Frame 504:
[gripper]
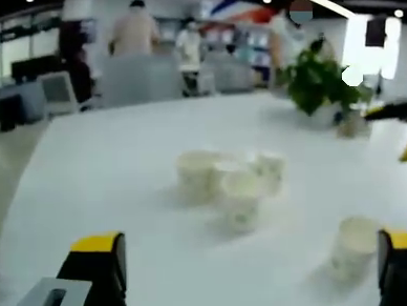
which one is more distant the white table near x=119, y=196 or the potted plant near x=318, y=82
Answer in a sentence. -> Of the white table near x=119, y=196 and the potted plant near x=318, y=82, the more distant from the viewpoint is the potted plant.
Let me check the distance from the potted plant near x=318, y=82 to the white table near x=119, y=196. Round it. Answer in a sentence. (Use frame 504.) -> A straight line from the potted plant near x=318, y=82 to the white table near x=119, y=196 would be 0.71 metres long.
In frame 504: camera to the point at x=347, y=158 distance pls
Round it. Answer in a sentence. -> Measured from the camera, the point at x=347, y=158 is 0.57 metres away.
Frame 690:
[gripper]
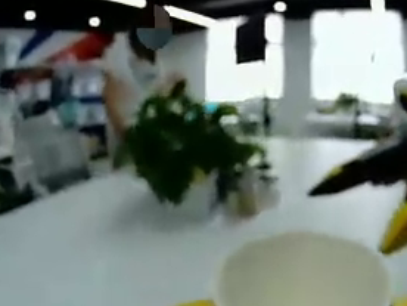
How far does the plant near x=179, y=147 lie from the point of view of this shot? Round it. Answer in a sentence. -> The image puts the plant near x=179, y=147 at a depth of 0.71 metres.
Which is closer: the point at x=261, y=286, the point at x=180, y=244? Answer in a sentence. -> Between the point at x=180, y=244 and the point at x=261, y=286, the nearer to the camera turns out to be the point at x=261, y=286.
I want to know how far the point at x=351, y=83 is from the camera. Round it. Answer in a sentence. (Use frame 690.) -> Seen from the camera, the point at x=351, y=83 lies at a depth of 4.75 metres.
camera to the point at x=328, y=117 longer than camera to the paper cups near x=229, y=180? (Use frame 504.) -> Yes
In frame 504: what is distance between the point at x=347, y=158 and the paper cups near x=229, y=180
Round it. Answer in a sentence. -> The distance separating the point at x=347, y=158 and the paper cups near x=229, y=180 is roughly 0.44 metres.
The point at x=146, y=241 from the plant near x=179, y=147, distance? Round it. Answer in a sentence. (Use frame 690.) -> Taking depth into account, the point at x=146, y=241 and the plant near x=179, y=147 are 0.23 metres apart.
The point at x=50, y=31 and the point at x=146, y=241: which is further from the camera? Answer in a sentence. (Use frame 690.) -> Between the point at x=50, y=31 and the point at x=146, y=241, the more distant from the lens is the point at x=50, y=31.
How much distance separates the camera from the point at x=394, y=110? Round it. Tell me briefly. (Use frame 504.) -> The point at x=394, y=110 is at a depth of 0.27 metres.
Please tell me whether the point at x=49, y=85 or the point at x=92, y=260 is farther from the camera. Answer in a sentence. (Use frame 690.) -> Depth comparison of the point at x=49, y=85 and the point at x=92, y=260: the farther is the point at x=49, y=85.
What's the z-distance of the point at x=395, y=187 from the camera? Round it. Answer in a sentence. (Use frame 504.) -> The camera's distance to the point at x=395, y=187 comes out to 0.41 metres.
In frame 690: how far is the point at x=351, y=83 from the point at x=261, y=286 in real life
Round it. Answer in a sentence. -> The distance separating the point at x=261, y=286 and the point at x=351, y=83 is roughly 5.38 metres.
